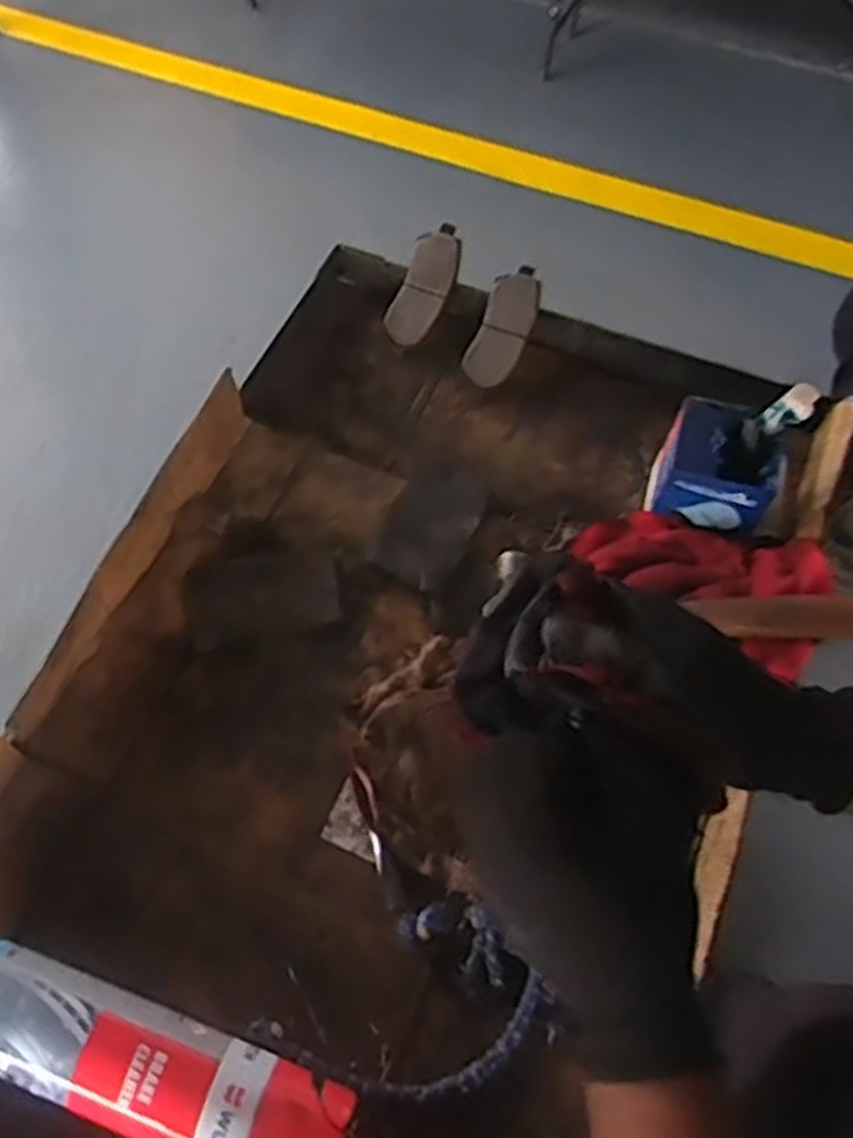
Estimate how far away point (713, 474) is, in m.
0.666
